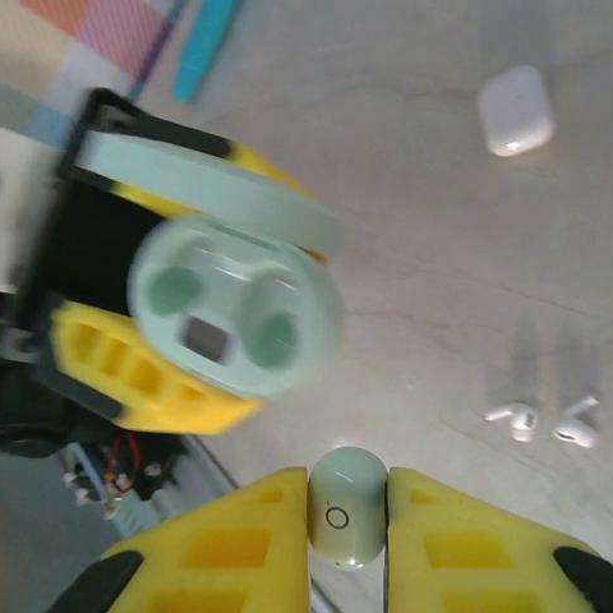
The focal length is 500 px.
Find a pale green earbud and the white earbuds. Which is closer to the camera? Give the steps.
Pale green earbud: at (345, 507), depth: about 8.3 cm
White earbuds: at (524, 419), depth: about 30.7 cm
Compare the depths: 8.3 < 30.7
Closer: pale green earbud
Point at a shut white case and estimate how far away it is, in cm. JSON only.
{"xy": [517, 111], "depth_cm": 33.3}
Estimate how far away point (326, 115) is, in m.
0.453
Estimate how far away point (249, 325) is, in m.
0.122
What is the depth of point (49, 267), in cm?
15.8
